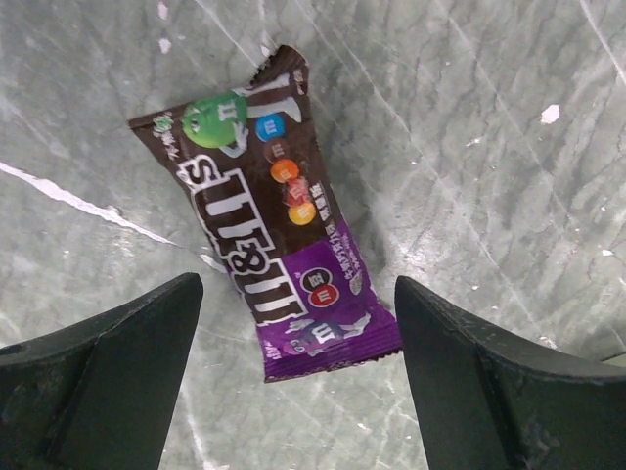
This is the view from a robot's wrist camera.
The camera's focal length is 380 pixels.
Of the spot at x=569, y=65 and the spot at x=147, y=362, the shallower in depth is the spot at x=147, y=362.
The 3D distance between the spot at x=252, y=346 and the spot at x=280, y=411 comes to 4.1 centimetres.
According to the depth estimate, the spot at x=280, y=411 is 19.1 centimetres from the camera.
